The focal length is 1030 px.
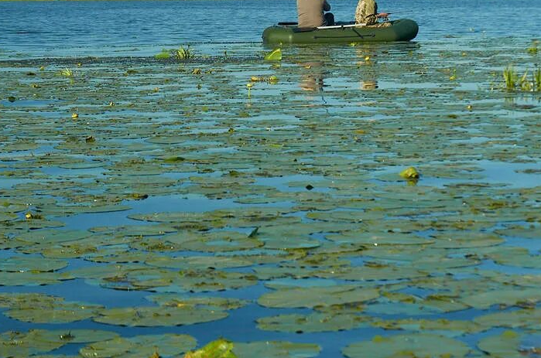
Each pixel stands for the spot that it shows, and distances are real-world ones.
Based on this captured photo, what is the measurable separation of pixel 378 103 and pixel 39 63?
10535 mm

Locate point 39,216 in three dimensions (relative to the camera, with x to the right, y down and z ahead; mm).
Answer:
(-1298, 208, 5901)

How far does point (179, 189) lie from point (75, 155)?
1791 mm

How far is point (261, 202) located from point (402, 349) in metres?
2.65

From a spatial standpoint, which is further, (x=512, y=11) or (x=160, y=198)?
(x=512, y=11)

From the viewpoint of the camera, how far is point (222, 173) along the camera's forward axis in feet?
23.3

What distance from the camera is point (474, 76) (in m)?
14.5

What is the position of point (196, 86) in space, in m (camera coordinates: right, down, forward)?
(-1.00, -1.26, 14.14)

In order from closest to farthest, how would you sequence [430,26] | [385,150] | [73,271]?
[73,271] → [385,150] → [430,26]

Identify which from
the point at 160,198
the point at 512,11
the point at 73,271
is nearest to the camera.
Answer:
the point at 73,271

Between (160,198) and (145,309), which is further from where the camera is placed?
(160,198)

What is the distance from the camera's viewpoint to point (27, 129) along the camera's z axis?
9833 mm

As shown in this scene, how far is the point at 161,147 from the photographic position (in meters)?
8.34

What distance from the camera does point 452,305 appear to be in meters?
4.02

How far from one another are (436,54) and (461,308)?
1667cm

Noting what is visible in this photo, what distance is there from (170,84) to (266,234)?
31.3 feet

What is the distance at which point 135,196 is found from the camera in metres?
6.36

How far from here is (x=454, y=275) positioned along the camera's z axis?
4422 millimetres

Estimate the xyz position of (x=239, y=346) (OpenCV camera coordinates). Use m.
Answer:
(-0.11, 0.59, 3.66)

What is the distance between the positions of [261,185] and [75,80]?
9.46m

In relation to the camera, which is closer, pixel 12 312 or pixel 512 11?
pixel 12 312

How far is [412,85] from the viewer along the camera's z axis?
43.6ft

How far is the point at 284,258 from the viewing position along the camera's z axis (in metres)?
4.80
